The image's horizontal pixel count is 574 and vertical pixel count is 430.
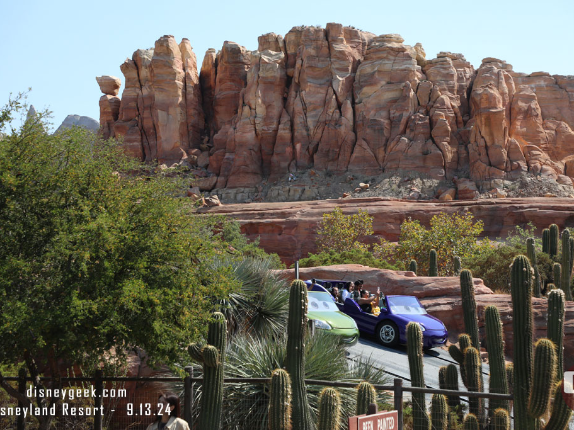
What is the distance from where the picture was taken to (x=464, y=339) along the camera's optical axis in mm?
11269

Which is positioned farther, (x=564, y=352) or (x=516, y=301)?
(x=564, y=352)

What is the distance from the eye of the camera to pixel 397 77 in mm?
76349

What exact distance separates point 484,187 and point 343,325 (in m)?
59.5

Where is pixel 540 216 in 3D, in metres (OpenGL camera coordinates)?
(24.35, -0.18, -53.77)

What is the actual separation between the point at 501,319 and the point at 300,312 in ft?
43.1

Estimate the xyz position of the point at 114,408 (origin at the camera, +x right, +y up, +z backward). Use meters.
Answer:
(-3.45, -3.89, -11.43)

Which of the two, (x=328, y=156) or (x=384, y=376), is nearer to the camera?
(x=384, y=376)

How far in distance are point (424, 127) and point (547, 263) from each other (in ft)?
152

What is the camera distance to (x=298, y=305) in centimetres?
914

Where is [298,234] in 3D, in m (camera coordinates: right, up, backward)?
(1.14, -1.95, -56.43)

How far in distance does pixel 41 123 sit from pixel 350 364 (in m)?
8.18

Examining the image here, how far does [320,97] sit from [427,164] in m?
17.9

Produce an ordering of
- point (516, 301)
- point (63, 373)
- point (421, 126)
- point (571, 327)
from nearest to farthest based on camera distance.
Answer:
point (516, 301), point (63, 373), point (571, 327), point (421, 126)

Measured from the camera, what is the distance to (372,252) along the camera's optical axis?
4993 cm

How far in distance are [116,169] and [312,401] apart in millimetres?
6604

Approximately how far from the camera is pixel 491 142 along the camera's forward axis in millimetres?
73068

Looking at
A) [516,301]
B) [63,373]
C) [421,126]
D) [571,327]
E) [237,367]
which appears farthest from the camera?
[421,126]

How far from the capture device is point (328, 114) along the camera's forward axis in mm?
77884

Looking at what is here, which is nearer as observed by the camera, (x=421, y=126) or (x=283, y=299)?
(x=283, y=299)

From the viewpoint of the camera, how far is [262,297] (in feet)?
47.8

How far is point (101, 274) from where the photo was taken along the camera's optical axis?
961 centimetres

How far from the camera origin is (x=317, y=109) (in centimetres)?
7867
